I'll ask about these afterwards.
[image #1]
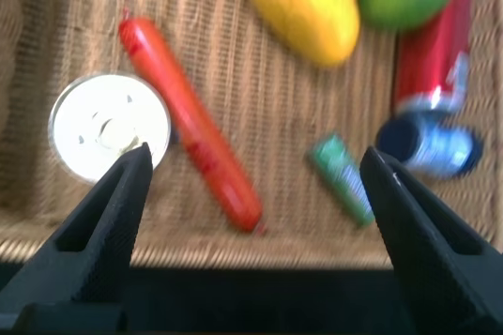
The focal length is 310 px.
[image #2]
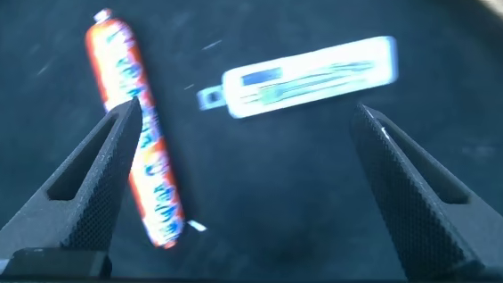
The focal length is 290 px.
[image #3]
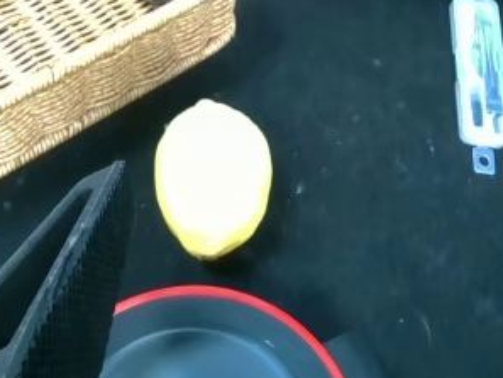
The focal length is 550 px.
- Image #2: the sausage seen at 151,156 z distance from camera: 203 millimetres.
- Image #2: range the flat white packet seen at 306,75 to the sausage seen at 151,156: 128 millimetres.
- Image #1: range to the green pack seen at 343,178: 251 millimetres.
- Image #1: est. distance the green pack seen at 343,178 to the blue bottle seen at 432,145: 84 millimetres.
